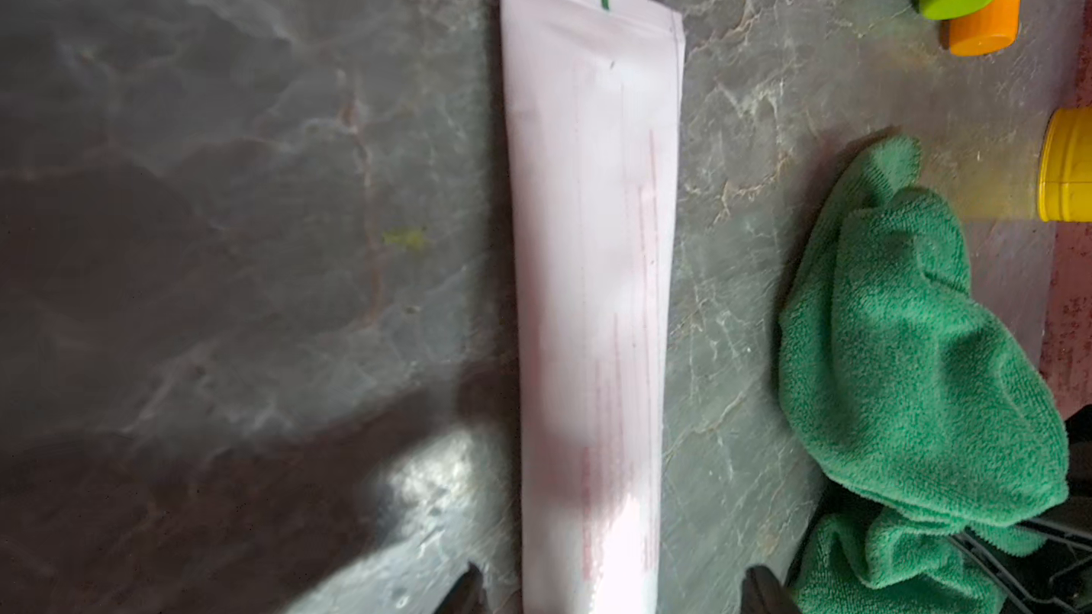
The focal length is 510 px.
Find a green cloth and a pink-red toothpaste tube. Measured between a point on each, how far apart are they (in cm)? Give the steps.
Green cloth: pixel (913, 393), depth ≈ 17.4 cm
Pink-red toothpaste tube: pixel (593, 41), depth ≈ 11.2 cm
Difference in the image plane ≈ 13.4 cm
Depth difference = 17.4 - 11.2 = 6.2 cm
Distance = √(difference in the image plane² + depth difference²) = √(13.4² + 6.2²) = 14.8 cm
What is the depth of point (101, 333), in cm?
7.5
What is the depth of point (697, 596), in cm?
18.5
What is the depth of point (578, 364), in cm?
10.9
